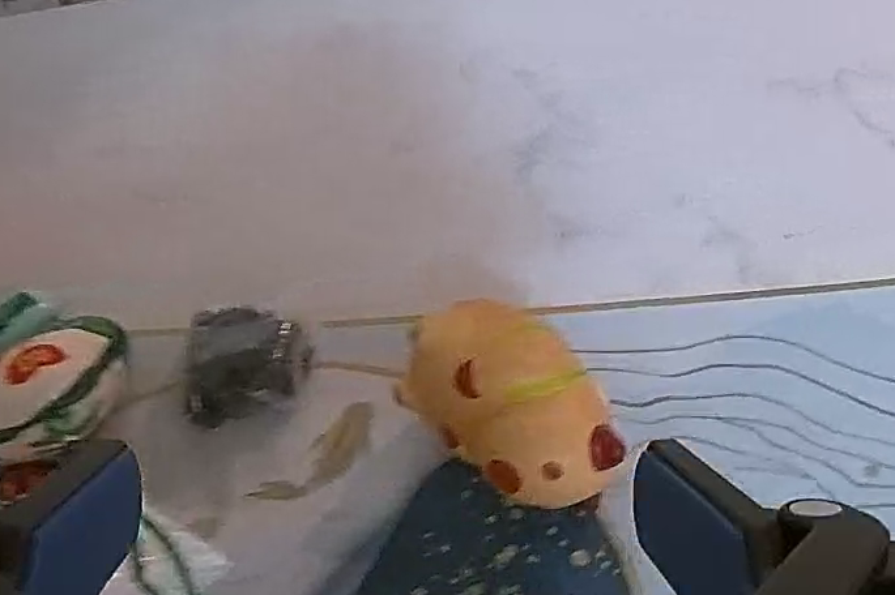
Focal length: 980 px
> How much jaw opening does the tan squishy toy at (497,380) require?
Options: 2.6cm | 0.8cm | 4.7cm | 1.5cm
4.7cm
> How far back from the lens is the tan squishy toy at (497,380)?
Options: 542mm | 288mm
288mm
